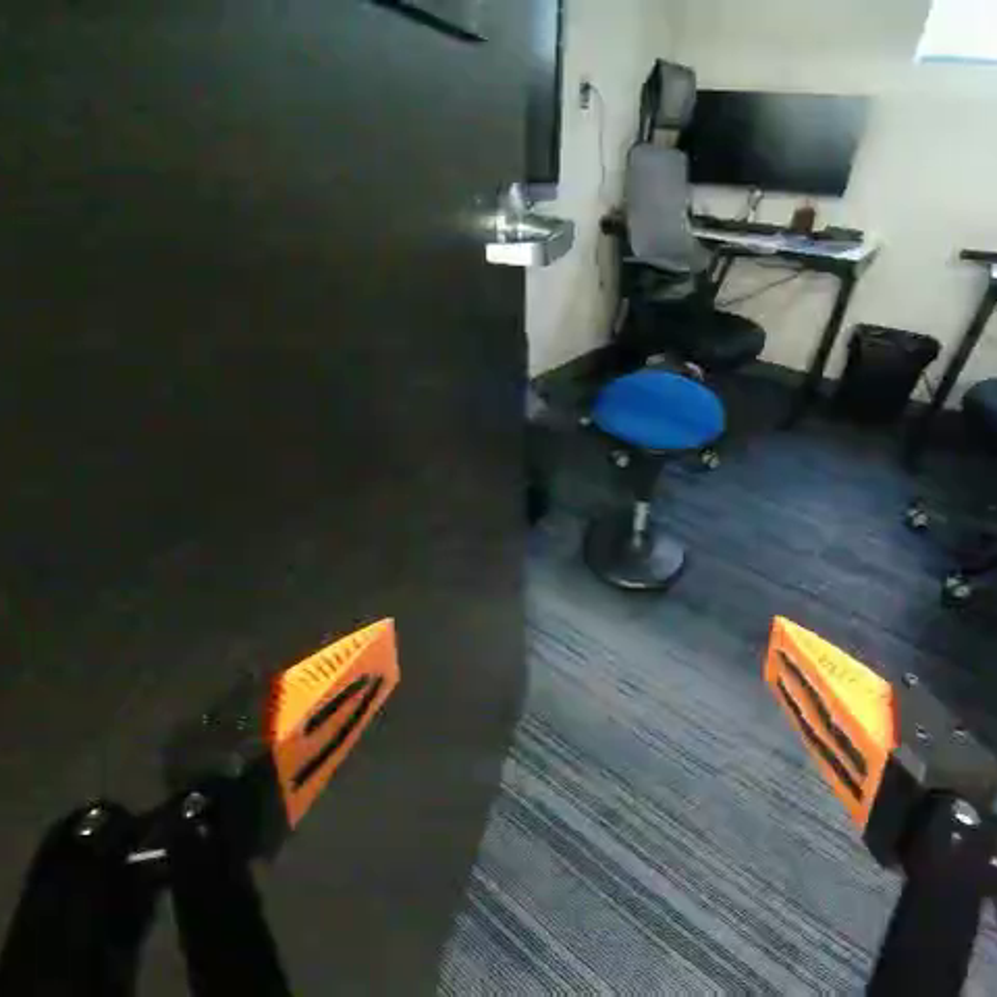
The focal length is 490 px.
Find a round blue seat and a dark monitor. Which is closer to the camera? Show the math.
Round blue seat: pixel (651, 410), depth ≈ 120.5 cm
Dark monitor: pixel (790, 144), depth ≈ 217.1 cm
Compare the depths: 120.5 < 217.1
Answer: round blue seat
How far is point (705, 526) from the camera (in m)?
1.757
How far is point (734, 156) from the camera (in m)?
2.298
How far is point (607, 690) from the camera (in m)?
1.215
